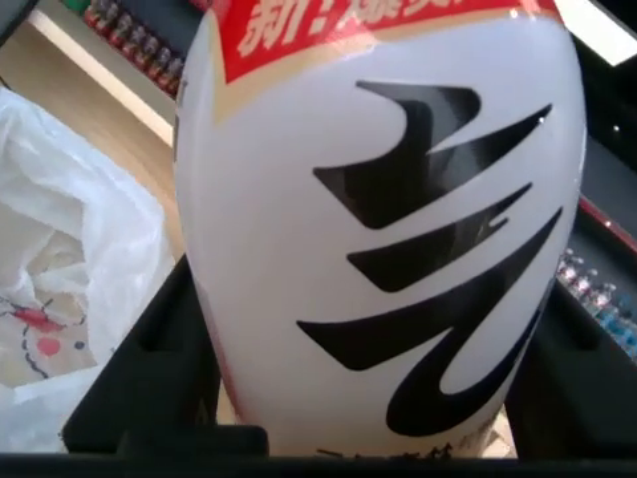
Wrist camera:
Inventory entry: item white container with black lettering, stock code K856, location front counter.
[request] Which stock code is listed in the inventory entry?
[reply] K856
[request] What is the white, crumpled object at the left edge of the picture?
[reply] a plastic bag
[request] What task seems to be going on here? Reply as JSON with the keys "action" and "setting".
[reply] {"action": "gripping a packaged item", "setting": "store with shelves of goods"}
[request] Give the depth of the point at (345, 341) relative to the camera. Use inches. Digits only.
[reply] 2.6
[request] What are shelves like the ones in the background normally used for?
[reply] storing and displaying goods
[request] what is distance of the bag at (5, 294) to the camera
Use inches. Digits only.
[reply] 14.3
